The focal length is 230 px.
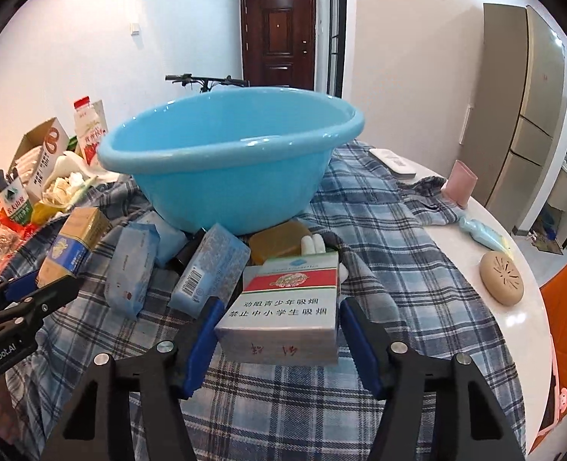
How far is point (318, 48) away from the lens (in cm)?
279.2

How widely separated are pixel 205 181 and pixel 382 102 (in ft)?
4.982

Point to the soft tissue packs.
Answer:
(130, 273)

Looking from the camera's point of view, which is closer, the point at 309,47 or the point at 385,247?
the point at 385,247

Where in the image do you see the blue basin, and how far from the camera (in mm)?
(225, 174), 159 mm

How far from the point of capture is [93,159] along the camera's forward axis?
37.6 cm

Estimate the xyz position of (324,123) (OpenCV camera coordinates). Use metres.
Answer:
(0.054, -0.140, 0.282)

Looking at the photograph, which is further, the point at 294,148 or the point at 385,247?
the point at 385,247

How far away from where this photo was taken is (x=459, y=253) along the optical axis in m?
0.234

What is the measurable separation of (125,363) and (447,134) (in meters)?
1.936

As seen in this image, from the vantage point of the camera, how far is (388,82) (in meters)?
1.150

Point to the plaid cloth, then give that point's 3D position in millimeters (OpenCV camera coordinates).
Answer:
(377, 250), at (101, 21, 237)

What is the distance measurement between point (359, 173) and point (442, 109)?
152.5cm

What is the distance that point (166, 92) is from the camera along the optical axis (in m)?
1.296

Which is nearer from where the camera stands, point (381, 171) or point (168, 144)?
point (168, 144)

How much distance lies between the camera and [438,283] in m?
0.201

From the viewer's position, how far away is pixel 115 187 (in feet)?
0.996

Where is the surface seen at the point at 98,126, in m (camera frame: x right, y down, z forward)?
(-0.405, -0.234, 0.356)

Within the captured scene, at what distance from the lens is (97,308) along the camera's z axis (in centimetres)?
17.5

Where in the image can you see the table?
[525,318]

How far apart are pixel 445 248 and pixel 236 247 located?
24.7 centimetres
